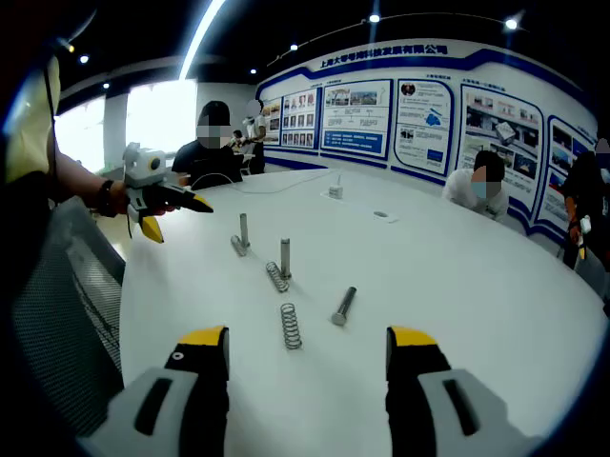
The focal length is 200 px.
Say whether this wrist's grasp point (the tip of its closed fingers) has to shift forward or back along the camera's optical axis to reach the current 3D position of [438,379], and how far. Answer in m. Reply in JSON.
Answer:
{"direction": "back", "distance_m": 0.077}

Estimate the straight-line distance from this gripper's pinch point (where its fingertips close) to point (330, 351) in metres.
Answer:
0.07

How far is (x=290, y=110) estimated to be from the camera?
3255 millimetres

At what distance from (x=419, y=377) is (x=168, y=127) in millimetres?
4736

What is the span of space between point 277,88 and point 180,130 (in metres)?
2.25

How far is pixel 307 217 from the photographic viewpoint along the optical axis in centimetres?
47.6

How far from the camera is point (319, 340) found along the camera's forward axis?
0.602 feet

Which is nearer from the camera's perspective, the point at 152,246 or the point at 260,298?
the point at 260,298

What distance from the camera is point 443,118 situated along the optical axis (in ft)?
4.72

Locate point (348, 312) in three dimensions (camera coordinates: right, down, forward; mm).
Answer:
(46, 91, 219)

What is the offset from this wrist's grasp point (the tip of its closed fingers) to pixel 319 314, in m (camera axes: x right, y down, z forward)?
(0.009, 0.029, 0.090)

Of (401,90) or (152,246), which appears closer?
(152,246)

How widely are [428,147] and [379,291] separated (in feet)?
6.94

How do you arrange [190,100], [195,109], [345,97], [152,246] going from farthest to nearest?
[195,109]
[190,100]
[345,97]
[152,246]

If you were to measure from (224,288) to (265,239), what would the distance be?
14.5 centimetres

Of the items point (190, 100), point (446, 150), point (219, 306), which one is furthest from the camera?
point (190, 100)

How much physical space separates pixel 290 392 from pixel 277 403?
0.049ft

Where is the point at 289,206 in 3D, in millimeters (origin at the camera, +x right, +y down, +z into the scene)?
(-52, -78, 540)

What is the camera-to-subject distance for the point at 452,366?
13.7 centimetres

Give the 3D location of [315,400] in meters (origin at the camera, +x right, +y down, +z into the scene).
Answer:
(0.006, 0.136, 0.124)

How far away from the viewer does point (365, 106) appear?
6.900ft

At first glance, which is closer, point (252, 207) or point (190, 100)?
point (252, 207)

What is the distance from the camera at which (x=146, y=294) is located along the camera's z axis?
0.20 m

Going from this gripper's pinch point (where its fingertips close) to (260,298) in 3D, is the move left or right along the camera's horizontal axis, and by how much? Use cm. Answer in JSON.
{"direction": "left", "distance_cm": 6.2}

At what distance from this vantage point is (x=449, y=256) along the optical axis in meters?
0.34

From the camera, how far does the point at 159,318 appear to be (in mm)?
175

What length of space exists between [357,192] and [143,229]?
67.8cm
